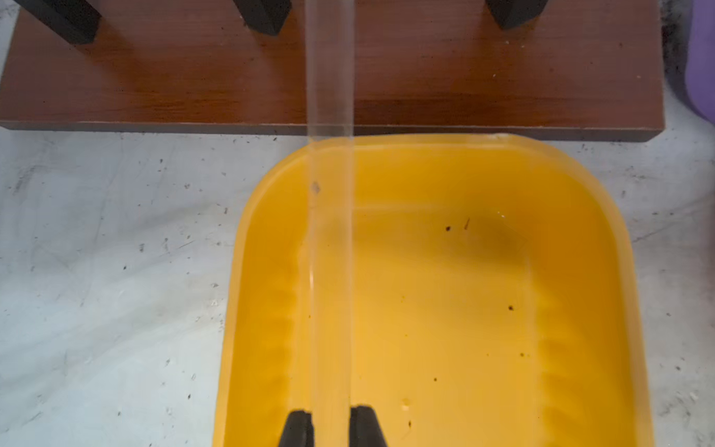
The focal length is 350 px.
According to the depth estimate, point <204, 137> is 252 millimetres from the camera.
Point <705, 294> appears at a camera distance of 197 millimetres.
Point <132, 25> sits 260 millimetres from the camera.
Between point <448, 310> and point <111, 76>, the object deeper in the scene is point <111, 76>.
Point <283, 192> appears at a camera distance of 176 millimetres.
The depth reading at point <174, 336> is 225 millimetres.
